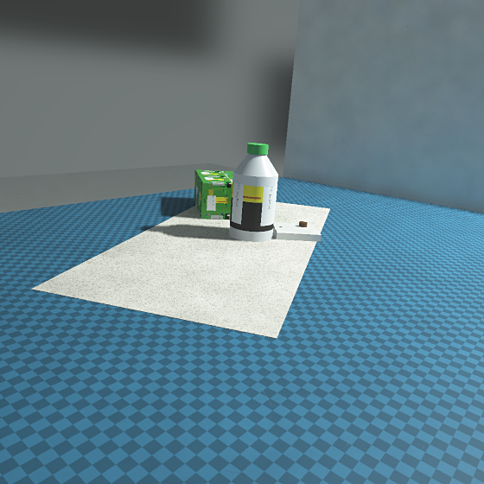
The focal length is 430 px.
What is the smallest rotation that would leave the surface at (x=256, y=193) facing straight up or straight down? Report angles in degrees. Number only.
90
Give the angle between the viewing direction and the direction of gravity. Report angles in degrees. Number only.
73
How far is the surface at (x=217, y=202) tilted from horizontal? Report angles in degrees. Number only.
90
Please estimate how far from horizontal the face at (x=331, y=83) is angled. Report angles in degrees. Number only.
90
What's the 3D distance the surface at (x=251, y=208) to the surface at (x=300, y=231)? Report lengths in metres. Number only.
0.09
